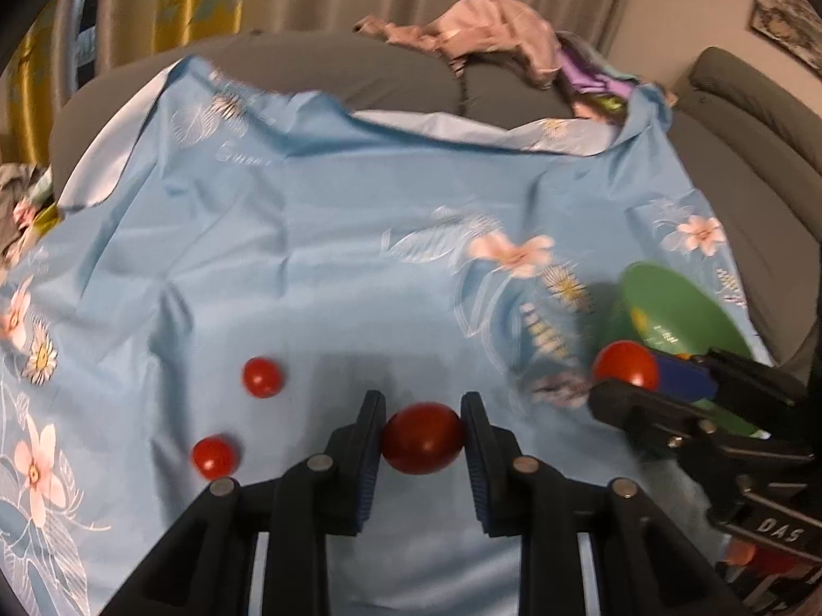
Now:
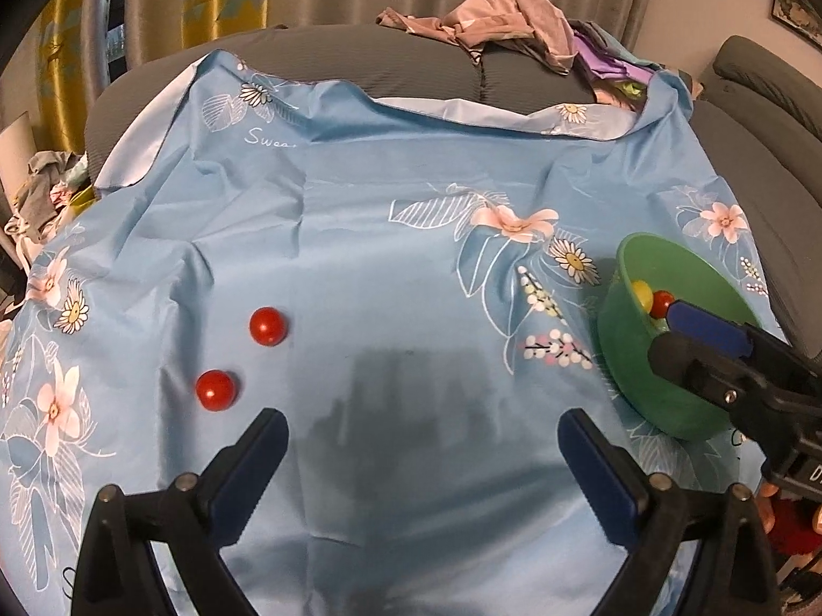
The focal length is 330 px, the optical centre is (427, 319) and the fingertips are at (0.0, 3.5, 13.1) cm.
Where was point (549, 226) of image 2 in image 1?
[547, 255]
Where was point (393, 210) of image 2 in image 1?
[387, 242]
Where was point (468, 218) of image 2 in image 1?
[464, 249]
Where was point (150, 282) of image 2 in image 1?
[124, 329]
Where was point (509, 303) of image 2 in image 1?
[513, 342]
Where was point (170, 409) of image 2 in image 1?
[168, 486]
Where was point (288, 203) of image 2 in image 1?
[271, 233]
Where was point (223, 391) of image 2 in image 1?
[223, 460]
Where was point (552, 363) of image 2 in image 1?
[563, 406]
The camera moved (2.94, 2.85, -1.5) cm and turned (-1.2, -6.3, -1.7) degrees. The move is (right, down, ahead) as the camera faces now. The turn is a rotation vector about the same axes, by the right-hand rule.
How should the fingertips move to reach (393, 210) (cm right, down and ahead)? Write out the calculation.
Match in image 1: (387, 242)
Lens distortion: small
Corrected for the turn = (387, 242) rotated by (1.2, 6.3, 1.7) degrees = (426, 235)
Shift in x = 426 - 393 = 33 px
Pixels from centre = 426 - 427 = -1 px
Depth = (focal length · move right - pixels from centre · move ahead) / shift = (330 · 2.94 - (-1) · (-1.5)) / 33 = (970.2 - 1.5) / 33 = 968.7 / 33 = 29.4 cm
Right of the camera ≈ -3.1 cm
Down from the camera ≈ -10.1 cm
Offset = (right, down, depth) - fingertips = (-3.1, -10.1, 29.4) - (0.0, 3.5, 13.1) = (-3.1, -13.6, 16.3) cm
If I closed now, would that point be between the fingertips? no
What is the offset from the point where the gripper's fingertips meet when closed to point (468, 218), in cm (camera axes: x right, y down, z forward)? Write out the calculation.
Match in image 1: (464, 249)
Lens distortion: small
Corrected for the turn = (464, 249) rotated by (1.2, 6.3, 1.7) degrees = (504, 242)
Shift in x = 504 - 468 = 36 px
Pixels from centre = 504 - 427 = 77 px
Depth = (focal length · move right - pixels from centre · move ahead) / shift = (330 · 2.94 - 77 · (-1.5)) / 36 = (970.2 - (-115.5)) / 36 = 1085.7 / 36 = 30.2 cm
Right of the camera ≈ 3.9 cm
Down from the camera ≈ -9.7 cm
Offset = (right, down, depth) - fingertips = (3.9, -9.7, 30.2) - (0.0, 3.5, 13.1) = (3.9, -13.2, 17.1) cm
If I closed now, would that point be between the fingertips? no
